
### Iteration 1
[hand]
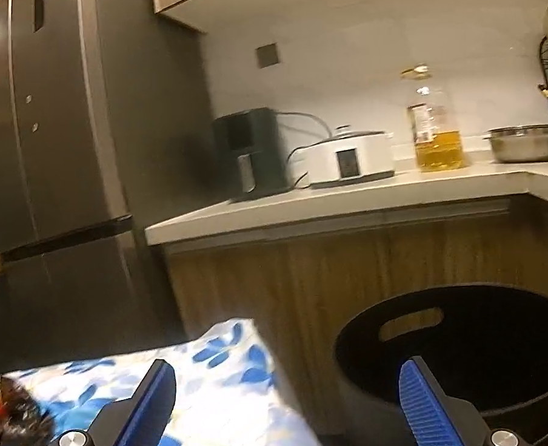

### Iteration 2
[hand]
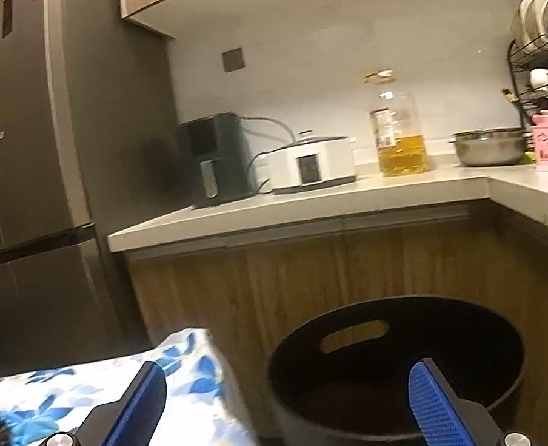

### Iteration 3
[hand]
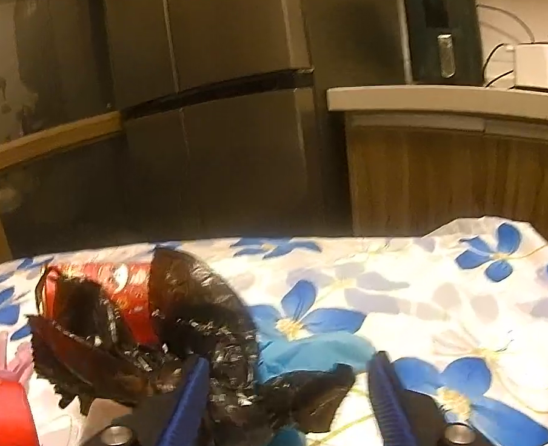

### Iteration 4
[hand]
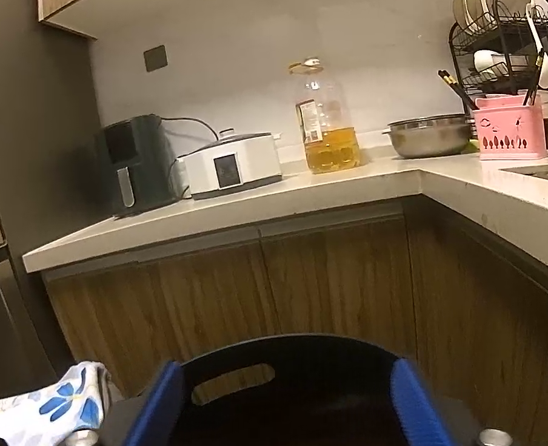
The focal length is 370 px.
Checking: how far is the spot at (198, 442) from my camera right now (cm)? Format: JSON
{"result_cm": 28.9}
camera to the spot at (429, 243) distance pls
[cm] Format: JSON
{"result_cm": 70.1}
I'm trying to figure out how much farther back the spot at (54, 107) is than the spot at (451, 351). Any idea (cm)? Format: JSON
{"result_cm": 38.6}
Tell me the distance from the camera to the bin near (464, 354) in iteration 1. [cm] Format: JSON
{"result_cm": 36.5}
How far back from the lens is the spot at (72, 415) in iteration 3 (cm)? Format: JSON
{"result_cm": 17.8}
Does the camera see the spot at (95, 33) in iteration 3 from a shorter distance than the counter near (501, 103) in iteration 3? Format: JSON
{"result": false}
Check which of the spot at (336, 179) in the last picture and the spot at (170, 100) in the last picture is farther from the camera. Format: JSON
{"result": "spot at (170, 100) in the last picture"}
